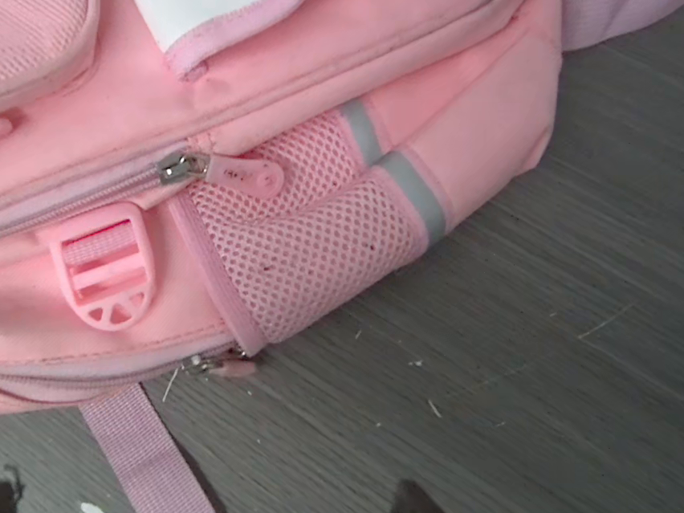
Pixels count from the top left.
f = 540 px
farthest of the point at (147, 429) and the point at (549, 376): the point at (549, 376)
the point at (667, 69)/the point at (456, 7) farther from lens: the point at (667, 69)
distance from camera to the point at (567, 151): 28 cm
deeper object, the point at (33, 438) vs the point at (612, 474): the point at (612, 474)
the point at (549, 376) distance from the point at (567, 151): 10 cm
